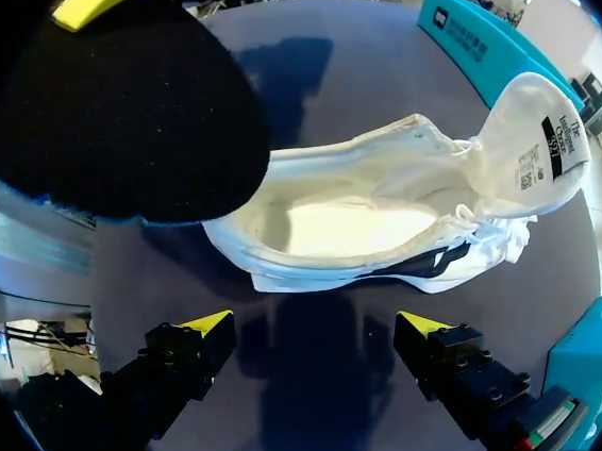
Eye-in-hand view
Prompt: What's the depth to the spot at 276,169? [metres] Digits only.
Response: 0.130

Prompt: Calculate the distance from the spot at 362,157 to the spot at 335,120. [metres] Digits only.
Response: 0.139

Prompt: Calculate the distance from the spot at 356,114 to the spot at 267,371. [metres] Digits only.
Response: 0.292

